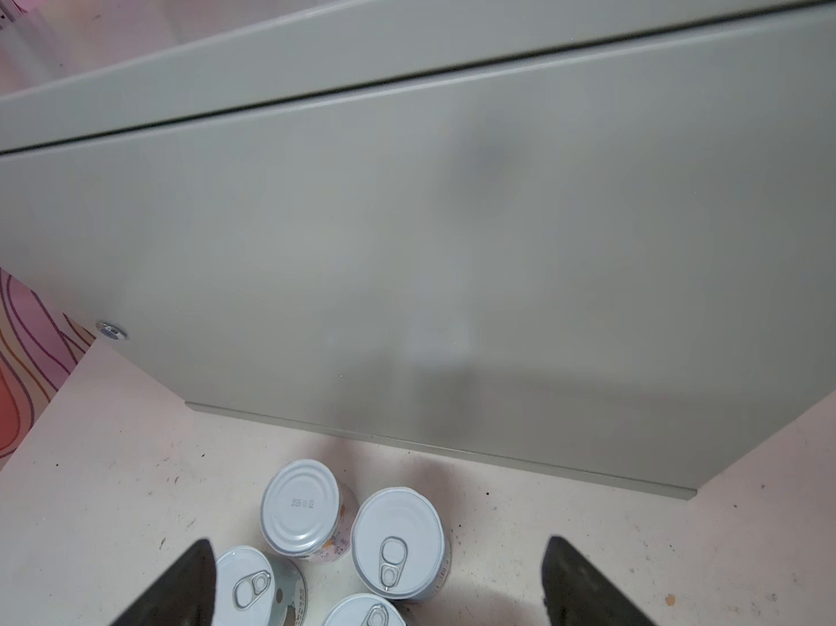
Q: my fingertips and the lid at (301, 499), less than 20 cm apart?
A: no
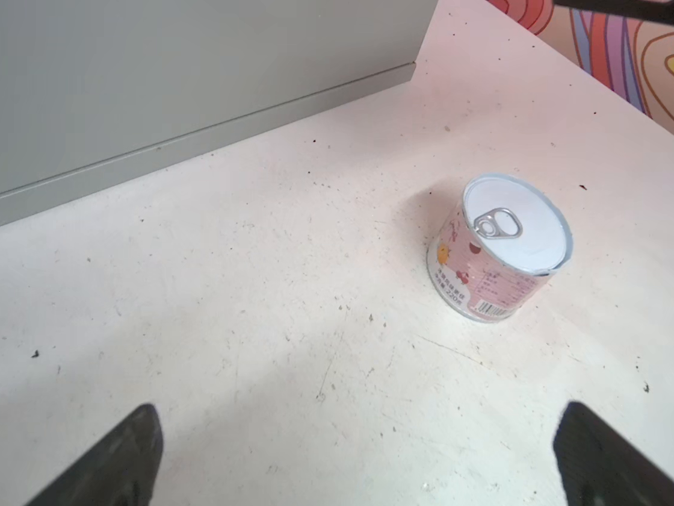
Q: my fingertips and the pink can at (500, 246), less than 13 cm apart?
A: no
